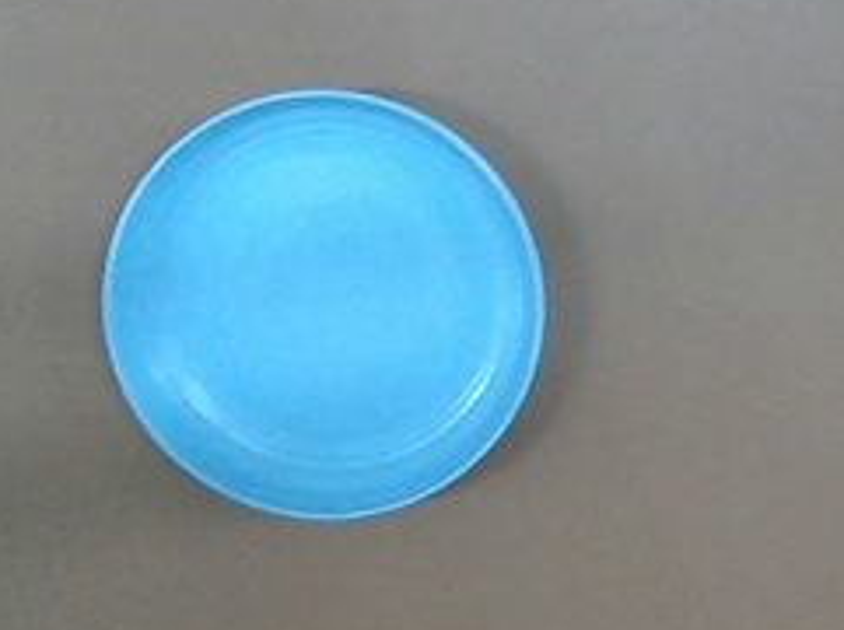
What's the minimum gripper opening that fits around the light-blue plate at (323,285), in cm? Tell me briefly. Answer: The true width of the light-blue plate at (323,285) is 19.9 centimeters.
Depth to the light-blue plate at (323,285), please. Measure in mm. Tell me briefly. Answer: The light-blue plate at (323,285) lies at roughly 627 millimeters from the camera.
